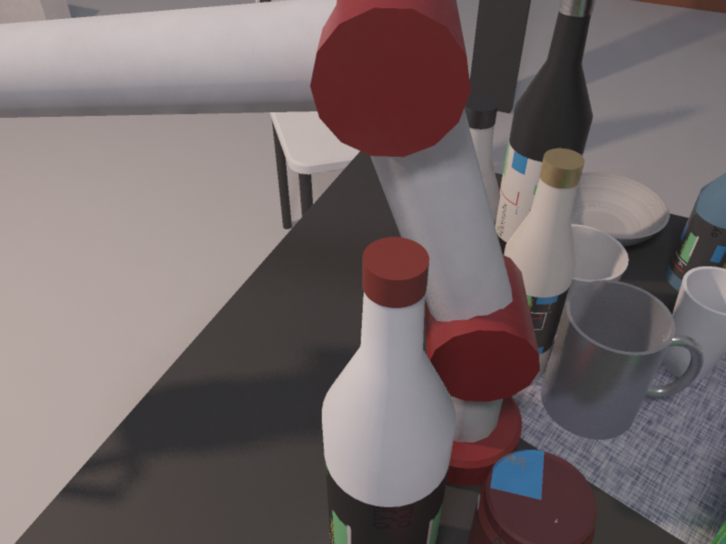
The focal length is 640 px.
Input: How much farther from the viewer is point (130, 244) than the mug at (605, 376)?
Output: 1356mm
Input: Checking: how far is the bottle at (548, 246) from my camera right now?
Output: 508mm
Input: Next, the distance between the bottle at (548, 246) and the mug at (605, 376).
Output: 114mm
